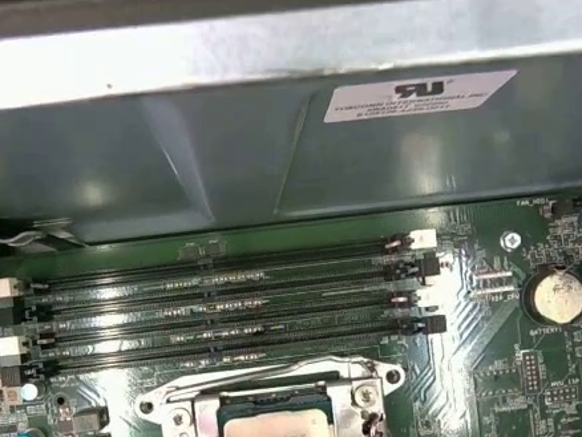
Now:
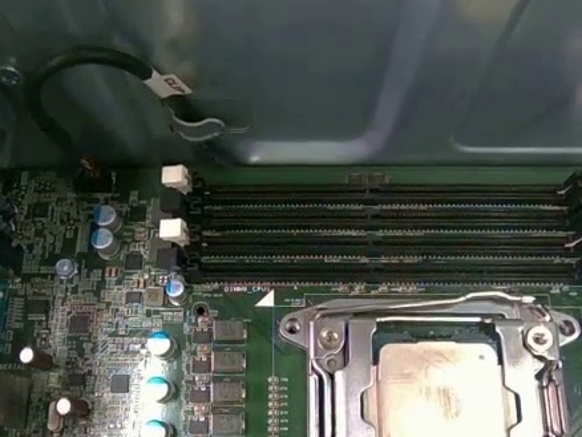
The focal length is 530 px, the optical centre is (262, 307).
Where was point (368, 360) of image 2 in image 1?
[215, 435]
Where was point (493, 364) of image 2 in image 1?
[324, 425]
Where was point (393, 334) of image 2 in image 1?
[238, 404]
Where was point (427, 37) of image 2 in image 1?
[206, 185]
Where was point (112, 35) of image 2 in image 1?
out of view
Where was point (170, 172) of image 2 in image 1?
out of view
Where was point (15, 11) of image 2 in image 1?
out of view
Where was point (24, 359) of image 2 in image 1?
out of view
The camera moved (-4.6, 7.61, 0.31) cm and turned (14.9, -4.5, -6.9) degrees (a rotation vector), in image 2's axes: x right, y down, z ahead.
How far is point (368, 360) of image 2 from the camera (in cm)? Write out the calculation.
Match in image 1: (215, 435)
Lens distortion: small
With the camera's turn undone = (215, 435) rotated by (-14.9, 4.5, 6.9) degrees = (229, 588)
Parallax in y = 588 - 360 = 228 px
Pixels from centre = 588 - 307 = 281 px
Depth = (focal length * move down - pixels from centre * move ahead) / parallax = (530 * 7.61 - 281 * 0.31) / 228 = (4033.3 - 87.11) / 228 = 3946.19 / 228 = 17.3 cm
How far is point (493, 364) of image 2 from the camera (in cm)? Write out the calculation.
Match in image 1: (324, 425)
Lens distortion: small
With the camera's turn undone = (324, 425) rotated by (-14.9, 4.5, 6.9) degrees = (350, 595)
Parallax in y = 595 - 364 = 231 px
Pixels from centre = 595 - 307 = 288 px
Depth = (focal length * move down - pixels from centre * move ahead) / parallax = (530 * 7.61 - 288 * 0.31) / 231 = (4033.3 - 89.28) / 231 = 3944.02 / 231 = 17.1 cm
